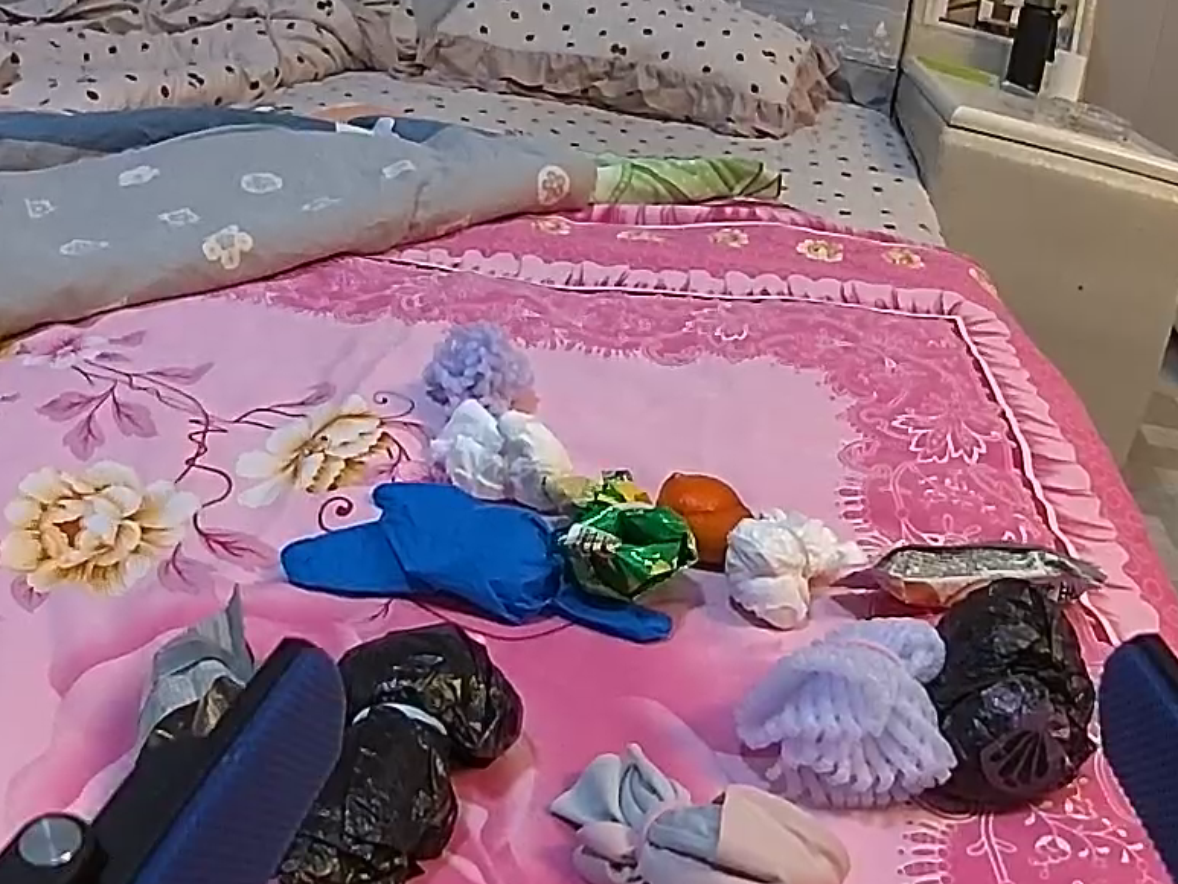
> If the robot picked up the pillow near (x=553, y=22) and carried it over to the green foil wrapper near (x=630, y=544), would it move up or down in the image?
Down.
> Which way in the image, up or down, should the robot move the pillow near (x=553, y=22) to put it at the blue cloth near (x=435, y=538)?
Down.
> To place the blue cloth near (x=435, y=538) at the green foil wrapper, which direction across the image would it travel, left or right?
Right.
> If the gripper picked up the blue cloth near (x=435, y=538), would it bring it closer to the camera or farther from the camera to place it at the pillow near (x=553, y=22)?
Farther.
> versus the pillow near (x=553, y=22), is the green foil wrapper farther or closer in camera depth?
Closer.
> Can you confirm whether the green foil wrapper is wider than 0.1 m?
No.
